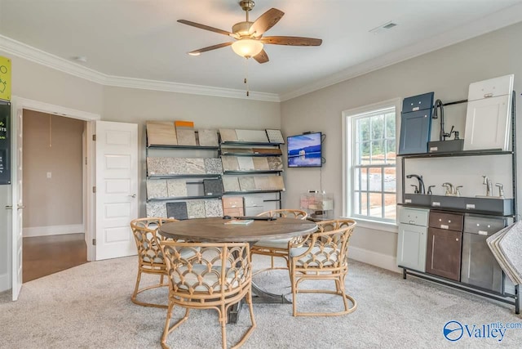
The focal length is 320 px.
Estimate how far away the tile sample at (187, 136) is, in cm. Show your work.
Endpoints: (176, 136), (195, 136)
Actual span ≈ 31.1 cm
Span in pixels = 195 − 176 = 19 px
Depth = focal length × actual span / span in pixels = 320 × 31.1 / 19 = 523.8 cm
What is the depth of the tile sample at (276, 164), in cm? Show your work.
Endpoints: (268, 163), (282, 163)
Actual span ≈ 27.7 cm
Span in pixels = 282 − 268 = 14 px
Depth = focal length × actual span / span in pixels = 320 × 27.7 / 14 = 633.1 cm
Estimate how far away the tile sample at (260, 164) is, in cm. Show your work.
Endpoints: (253, 163), (268, 163)
Actual span ≈ 28.3 cm
Span in pixels = 268 − 253 = 15 px
Depth = focal length × actual span / span in pixels = 320 × 28.3 / 15 = 603.7 cm
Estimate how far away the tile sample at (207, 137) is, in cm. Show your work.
Endpoints: (198, 137), (218, 137)
Actual span ≈ 35.3 cm
Span in pixels = 218 − 198 = 20 px
Depth = focal length × actual span / span in pixels = 320 × 35.3 / 20 = 564.8 cm
